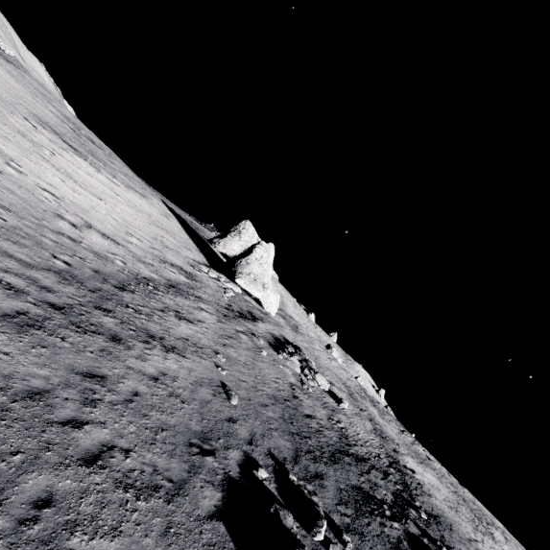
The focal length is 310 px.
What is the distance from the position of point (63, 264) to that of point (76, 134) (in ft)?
82.2

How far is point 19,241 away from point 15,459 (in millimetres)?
9556

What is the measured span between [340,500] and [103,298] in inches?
491

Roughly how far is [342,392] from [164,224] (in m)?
22.8

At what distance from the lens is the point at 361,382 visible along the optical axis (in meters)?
70.1

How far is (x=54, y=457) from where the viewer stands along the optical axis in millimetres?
6262

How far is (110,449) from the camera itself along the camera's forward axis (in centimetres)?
736

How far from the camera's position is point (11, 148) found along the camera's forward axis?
17577mm

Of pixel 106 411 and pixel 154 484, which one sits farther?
pixel 106 411

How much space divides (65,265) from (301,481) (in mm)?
12862

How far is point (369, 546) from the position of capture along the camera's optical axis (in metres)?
10.7

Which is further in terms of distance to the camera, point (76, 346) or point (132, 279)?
point (132, 279)

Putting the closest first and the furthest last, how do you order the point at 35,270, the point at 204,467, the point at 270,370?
1. the point at 204,467
2. the point at 35,270
3. the point at 270,370

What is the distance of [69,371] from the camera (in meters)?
8.51

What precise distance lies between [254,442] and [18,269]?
1062 cm

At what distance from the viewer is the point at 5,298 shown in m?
9.02

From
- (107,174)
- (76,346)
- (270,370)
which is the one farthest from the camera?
(107,174)

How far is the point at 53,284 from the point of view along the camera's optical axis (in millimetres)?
11316

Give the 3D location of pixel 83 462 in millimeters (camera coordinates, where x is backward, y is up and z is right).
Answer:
(-6627, -4057, -4160)

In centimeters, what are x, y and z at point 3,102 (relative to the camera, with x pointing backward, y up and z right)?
(-2113, 1240, -1954)

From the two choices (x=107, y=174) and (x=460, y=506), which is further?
(x=107, y=174)

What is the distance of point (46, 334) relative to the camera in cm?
907

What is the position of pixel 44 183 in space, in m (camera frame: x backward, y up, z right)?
(-17.63, 5.40, -13.68)
